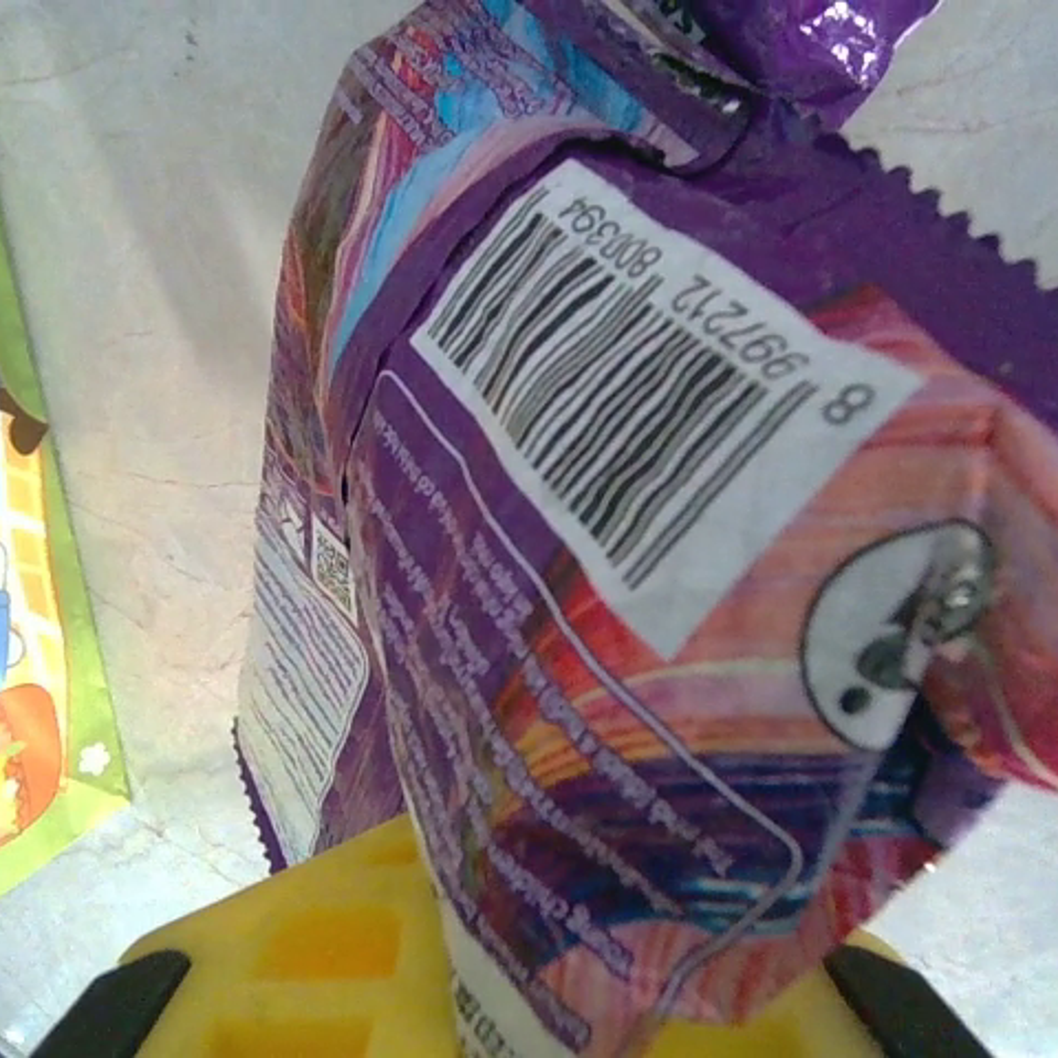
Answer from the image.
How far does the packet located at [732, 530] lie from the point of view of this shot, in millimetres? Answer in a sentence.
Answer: The packet located at [732, 530] sits 48 millimetres from the camera.
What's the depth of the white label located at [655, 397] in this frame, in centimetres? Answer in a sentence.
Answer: The white label located at [655, 397] appears at a camera distance of 5.4 centimetres.
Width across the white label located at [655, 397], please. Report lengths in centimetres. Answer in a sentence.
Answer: The span of the white label located at [655, 397] from edge to edge is 2.0 centimetres.
